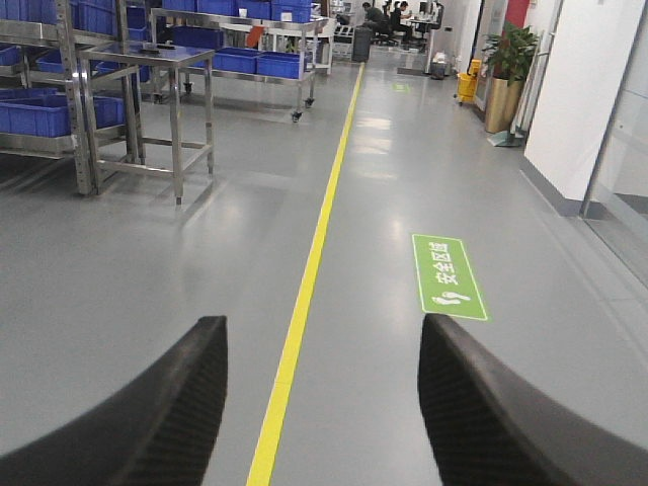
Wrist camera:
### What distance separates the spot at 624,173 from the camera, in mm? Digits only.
2785

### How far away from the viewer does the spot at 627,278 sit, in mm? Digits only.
2486

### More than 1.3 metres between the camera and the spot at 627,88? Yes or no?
yes

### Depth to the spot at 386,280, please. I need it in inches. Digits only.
88.3

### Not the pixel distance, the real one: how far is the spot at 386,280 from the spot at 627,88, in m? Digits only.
1.844

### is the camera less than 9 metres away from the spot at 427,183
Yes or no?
yes

